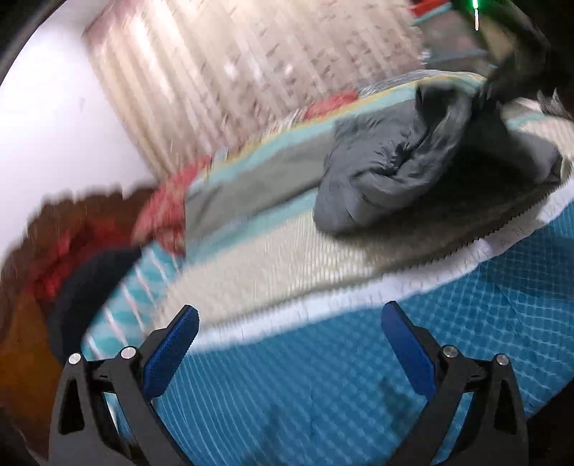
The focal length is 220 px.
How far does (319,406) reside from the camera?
16.6 centimetres

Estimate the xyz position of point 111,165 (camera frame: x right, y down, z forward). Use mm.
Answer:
(-971, -424, 869)

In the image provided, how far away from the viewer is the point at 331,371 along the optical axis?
0.653 ft

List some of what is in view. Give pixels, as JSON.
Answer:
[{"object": "jacket", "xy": [394, 172]}]

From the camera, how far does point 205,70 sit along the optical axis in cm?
108.3

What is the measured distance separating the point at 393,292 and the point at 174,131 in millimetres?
1641

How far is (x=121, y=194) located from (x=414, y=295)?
1.24m

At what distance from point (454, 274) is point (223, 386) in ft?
1.10

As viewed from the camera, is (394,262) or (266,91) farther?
(266,91)

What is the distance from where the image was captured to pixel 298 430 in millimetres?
149

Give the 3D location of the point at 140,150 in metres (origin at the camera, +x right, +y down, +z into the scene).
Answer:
(-0.966, -0.603, 1.116)

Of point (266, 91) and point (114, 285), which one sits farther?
point (266, 91)

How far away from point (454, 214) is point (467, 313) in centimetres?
18.8

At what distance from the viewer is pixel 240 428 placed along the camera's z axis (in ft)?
0.55

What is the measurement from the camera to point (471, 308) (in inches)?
7.02

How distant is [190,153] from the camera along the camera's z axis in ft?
4.49

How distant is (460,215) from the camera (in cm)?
28.2

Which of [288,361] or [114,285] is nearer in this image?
[288,361]
